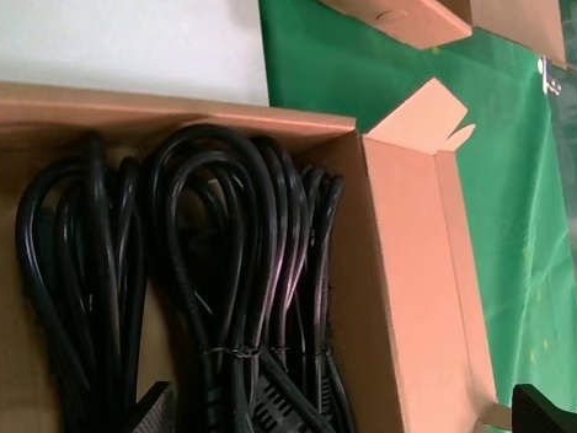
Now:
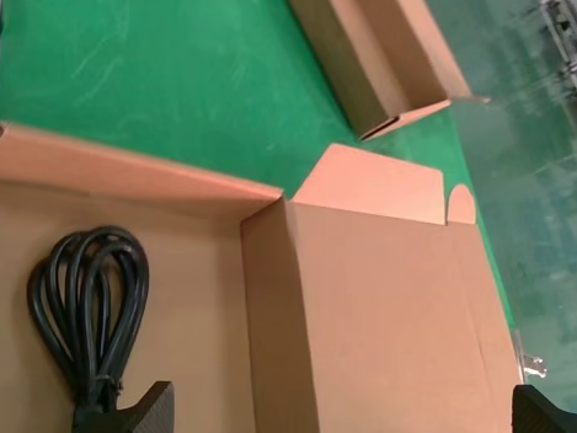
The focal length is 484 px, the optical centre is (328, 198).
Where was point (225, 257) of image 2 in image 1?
out of view
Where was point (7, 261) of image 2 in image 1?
out of view
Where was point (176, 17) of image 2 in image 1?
out of view
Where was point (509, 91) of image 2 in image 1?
out of view
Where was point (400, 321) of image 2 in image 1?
out of view
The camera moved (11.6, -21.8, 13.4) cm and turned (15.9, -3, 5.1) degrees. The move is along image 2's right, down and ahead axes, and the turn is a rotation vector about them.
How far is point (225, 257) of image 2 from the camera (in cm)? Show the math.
Match in image 1: out of view, so can't triangulate
Depth by eye: about 35.0 cm
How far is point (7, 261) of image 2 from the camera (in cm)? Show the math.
Match in image 1: out of view, so can't triangulate
Depth by eye: about 24.8 cm
